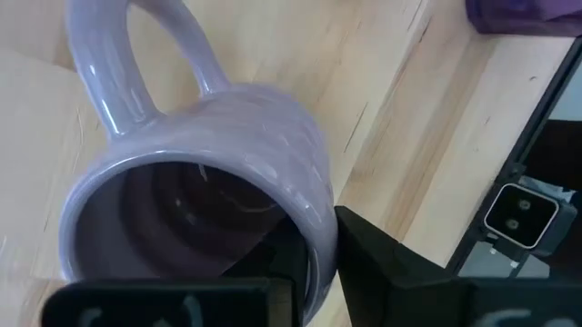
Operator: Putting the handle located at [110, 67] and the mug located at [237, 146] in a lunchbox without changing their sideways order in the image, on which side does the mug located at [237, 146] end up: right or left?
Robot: right
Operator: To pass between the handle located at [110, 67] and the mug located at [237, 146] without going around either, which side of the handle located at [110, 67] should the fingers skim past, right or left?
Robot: right
